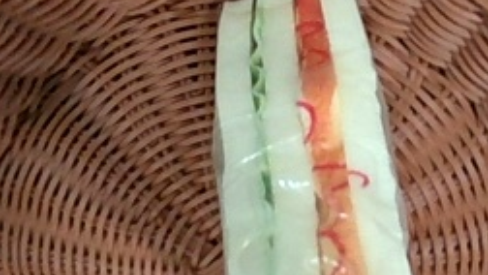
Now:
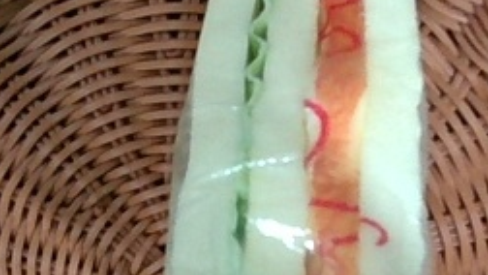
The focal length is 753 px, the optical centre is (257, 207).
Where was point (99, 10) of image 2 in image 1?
[137, 71]
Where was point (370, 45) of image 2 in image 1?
[335, 56]
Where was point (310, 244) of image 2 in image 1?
[317, 193]
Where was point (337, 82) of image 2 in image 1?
[316, 85]
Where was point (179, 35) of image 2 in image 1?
[199, 78]
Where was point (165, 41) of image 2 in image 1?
[189, 85]
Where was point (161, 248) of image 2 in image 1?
[212, 243]
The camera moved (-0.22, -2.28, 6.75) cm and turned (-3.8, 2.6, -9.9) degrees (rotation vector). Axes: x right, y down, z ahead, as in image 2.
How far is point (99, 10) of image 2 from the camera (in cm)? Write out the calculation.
Same point in image 1: (137, 71)
Lens distortion: small
Corrected for the turn = (137, 71) rotated by (3.8, -2.6, 9.9) degrees = (130, -4)
Shift in x = 130 - 99 = 31 px
Pixels from centre = 130 - 257 = -127 px
Depth = (focal length × move right - pixels from centre × move ahead) / shift = (753 × (-0.22) - (-127) × 6.75) / 31 = (-165.66 - (-857.25)) / 31 = 691.59 / 31 = 22.3 cm
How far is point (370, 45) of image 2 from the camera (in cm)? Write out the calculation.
Same point in image 1: (335, 56)
Lens distortion: small
Corrected for the turn = (335, 56) rotated by (3.8, -2.6, 9.9) degrees = (331, 17)
Shift in x = 331 - 370 = -39 px
Pixels from centre = 331 - 257 = 74 px
Depth = (focal length × move right - pixels from centre × move ahead) / shift = (753 × (-0.22) - 74 × 6.75) / (-39) = (-165.66 - 499.5) / (-39) = -665.16 / (-39) = 17.1 cm
